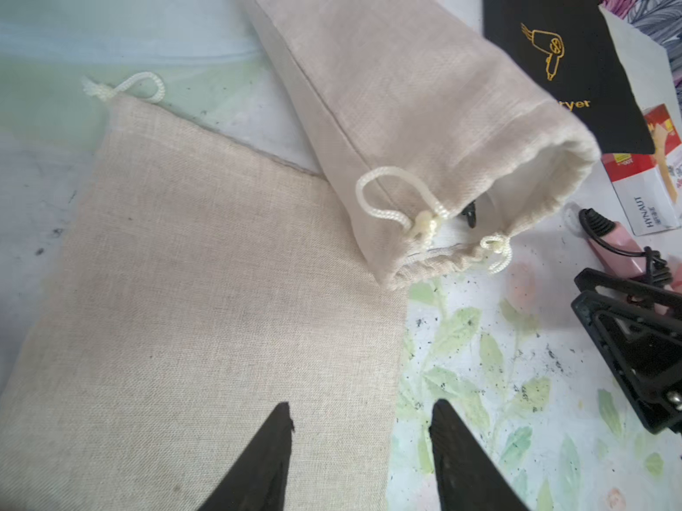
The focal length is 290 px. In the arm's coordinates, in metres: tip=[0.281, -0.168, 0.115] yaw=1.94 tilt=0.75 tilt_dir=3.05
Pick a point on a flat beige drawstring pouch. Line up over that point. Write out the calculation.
Flat beige drawstring pouch: at (182, 317)
Spot straight below the gripper: (303, 366)
Gap right in the image ≈ -0.071 m
Gap up in the image ≈ 0.031 m
Image right, in the arm's axes = (cos(yaw), sin(yaw)) = (cos(1.94), sin(1.94)) = (-0.361, 0.933)
Image up, in the arm's axes = (-sin(yaw), cos(yaw)) = (-0.933, -0.361)
Move = gap right × image right + gap up × image up = -0.071 × (-0.361, 0.933) + 0.031 × (-0.933, -0.361) = (-0.003, -0.077) m
Goal = tip + move = (0.281, -0.168) + (-0.003, -0.077) = (0.278, -0.245) m
Distance to move = √((-0.003)² + (-0.077)²) = 0.077 m
Already lined up (within 0.02 m)? 0.077 ≥ 0.02, so no
